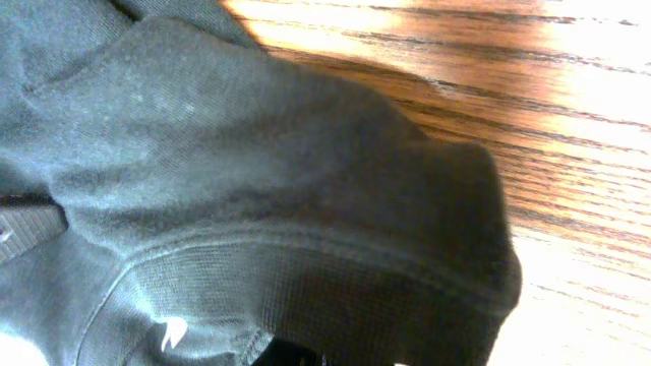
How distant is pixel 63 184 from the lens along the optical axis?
0.400ft

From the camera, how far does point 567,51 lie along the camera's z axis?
0.066m

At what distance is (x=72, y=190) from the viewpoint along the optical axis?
0.120 meters

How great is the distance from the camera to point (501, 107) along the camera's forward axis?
0.074 meters

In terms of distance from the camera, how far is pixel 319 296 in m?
0.077

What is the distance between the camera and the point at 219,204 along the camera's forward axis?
0.096 metres

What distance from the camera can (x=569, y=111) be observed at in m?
0.069

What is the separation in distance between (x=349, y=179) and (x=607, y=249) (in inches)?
2.45

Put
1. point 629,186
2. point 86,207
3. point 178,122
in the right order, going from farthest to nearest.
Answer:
point 86,207
point 178,122
point 629,186

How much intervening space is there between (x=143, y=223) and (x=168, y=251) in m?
0.014

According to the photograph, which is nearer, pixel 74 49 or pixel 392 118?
pixel 392 118

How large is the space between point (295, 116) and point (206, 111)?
0.026 meters

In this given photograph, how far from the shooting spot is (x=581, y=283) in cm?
8.1

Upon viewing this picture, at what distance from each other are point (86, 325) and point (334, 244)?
130 mm

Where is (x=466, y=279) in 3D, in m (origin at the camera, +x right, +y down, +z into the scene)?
(0.033, 0.022, 0.076)

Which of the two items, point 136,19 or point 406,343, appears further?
point 136,19

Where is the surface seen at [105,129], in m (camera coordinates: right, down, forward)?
(-0.071, -0.017, 0.107)
